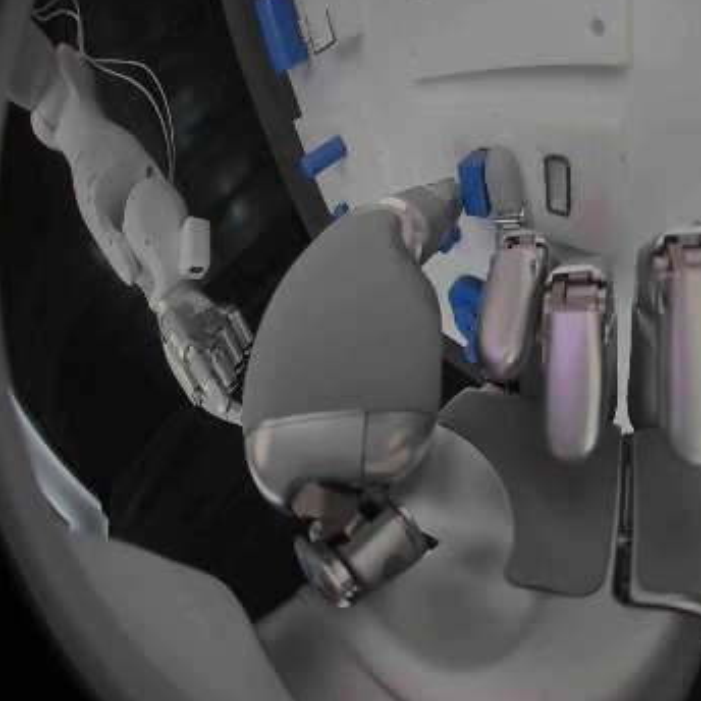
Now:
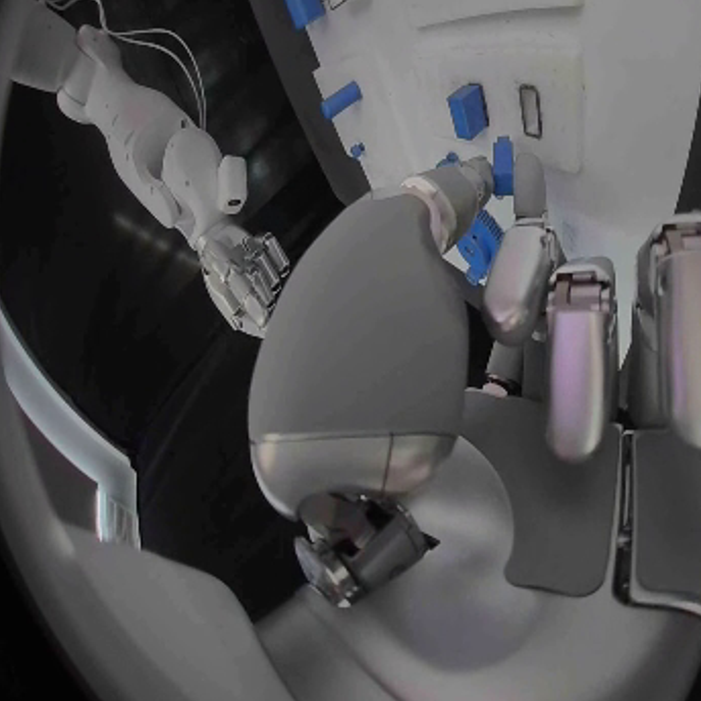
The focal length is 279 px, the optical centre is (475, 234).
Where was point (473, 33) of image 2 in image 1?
[487, 90]
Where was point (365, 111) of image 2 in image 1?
[351, 170]
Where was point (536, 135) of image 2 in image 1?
[563, 213]
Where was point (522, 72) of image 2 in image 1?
[550, 139]
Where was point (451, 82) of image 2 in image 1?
[456, 145]
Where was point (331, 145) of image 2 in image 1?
[313, 202]
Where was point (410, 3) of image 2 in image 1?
[410, 50]
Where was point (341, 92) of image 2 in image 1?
[324, 148]
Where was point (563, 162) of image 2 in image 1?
[593, 243]
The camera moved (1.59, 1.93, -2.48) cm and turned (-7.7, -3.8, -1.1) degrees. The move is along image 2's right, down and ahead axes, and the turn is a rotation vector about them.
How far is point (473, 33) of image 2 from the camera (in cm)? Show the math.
Same point in image 1: (487, 90)
Lens distortion: too large to triangulate
Estimated depth ≈ 14.1 cm
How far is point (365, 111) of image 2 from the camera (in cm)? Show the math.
Same point in image 1: (351, 170)
Lens distortion: too large to triangulate
Estimated depth ≈ 25.9 cm
